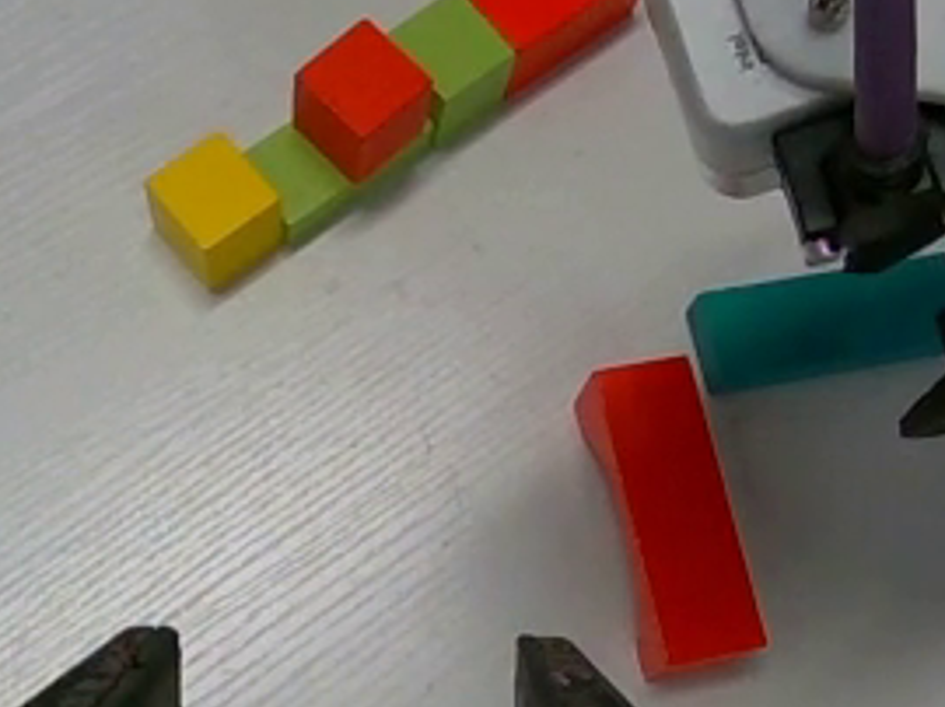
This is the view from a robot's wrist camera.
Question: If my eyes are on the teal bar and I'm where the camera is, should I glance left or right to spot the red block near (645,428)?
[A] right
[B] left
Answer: [B]

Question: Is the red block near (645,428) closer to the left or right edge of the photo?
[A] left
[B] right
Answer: [B]

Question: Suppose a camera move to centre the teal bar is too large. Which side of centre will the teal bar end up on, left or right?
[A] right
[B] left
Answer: [B]

